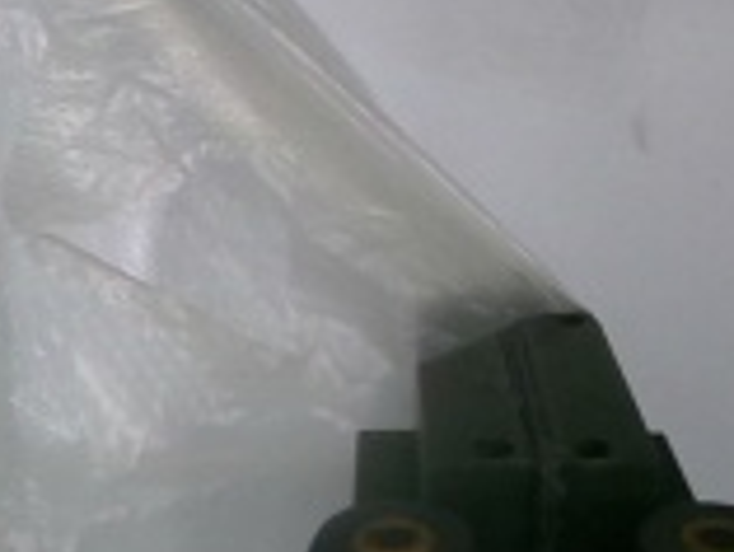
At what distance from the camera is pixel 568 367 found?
9.2 cm

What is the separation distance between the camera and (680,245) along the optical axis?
0.126 metres

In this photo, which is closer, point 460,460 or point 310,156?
point 460,460

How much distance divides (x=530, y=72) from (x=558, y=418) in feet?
0.221

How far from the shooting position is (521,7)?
14.3cm

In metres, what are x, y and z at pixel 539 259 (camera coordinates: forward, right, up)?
(0.108, 0.019, 0.002)

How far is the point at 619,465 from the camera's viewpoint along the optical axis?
77 mm

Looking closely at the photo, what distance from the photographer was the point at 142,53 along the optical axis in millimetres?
131

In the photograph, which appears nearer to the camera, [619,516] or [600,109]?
[619,516]

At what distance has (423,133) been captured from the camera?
0.385ft

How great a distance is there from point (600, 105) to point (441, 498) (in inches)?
2.93

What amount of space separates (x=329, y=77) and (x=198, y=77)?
19 millimetres

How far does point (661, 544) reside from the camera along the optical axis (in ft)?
0.234

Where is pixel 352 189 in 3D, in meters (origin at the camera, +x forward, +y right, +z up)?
(0.116, -0.001, 0.010)

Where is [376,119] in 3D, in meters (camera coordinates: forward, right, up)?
(0.116, 0.001, 0.018)

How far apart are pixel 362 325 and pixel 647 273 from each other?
3.7 cm

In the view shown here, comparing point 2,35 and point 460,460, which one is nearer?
point 460,460

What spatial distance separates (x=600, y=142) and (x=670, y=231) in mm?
15

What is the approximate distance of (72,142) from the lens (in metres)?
0.129

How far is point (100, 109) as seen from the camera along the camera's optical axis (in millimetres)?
130

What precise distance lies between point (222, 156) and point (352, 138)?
1.8 centimetres
